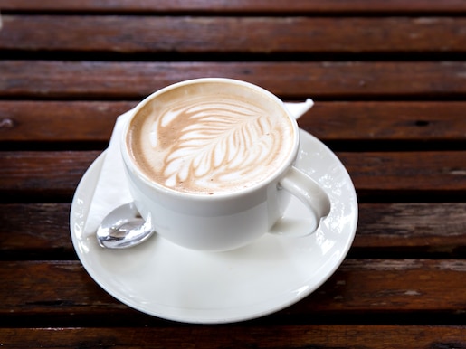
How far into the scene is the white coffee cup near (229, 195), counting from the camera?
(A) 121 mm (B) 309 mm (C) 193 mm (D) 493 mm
D
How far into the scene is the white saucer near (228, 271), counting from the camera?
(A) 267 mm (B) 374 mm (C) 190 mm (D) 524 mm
D
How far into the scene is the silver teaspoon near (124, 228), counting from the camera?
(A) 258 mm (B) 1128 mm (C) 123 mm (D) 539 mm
D
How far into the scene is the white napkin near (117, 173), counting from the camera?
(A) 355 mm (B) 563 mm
B
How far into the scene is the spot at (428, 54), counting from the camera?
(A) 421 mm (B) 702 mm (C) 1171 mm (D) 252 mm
B
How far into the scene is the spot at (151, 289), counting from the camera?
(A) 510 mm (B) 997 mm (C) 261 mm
A
